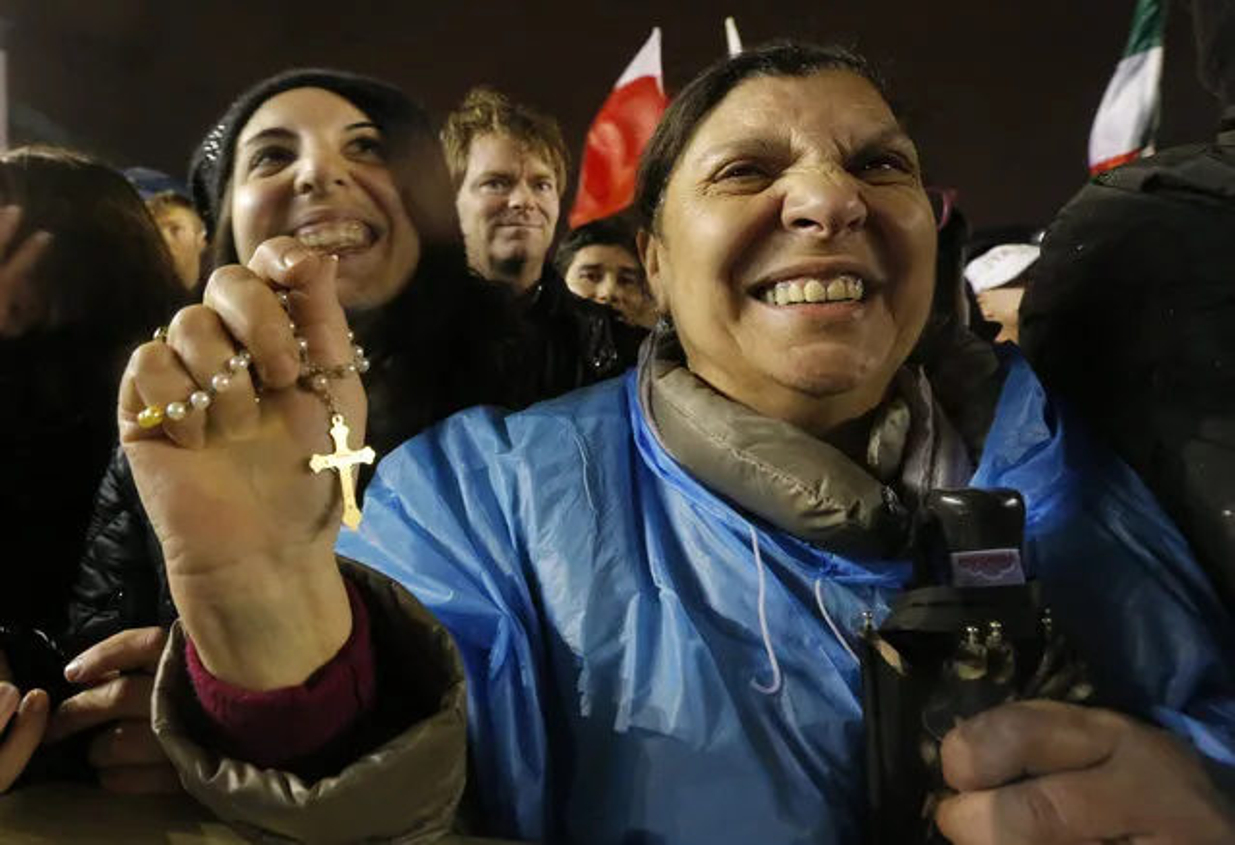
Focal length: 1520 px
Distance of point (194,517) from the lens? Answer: Around 34.1 inches
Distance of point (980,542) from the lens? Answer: Around 38.5 inches
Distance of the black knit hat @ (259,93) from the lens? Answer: Around 46.6 inches
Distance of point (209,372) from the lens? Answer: Around 33.7 inches
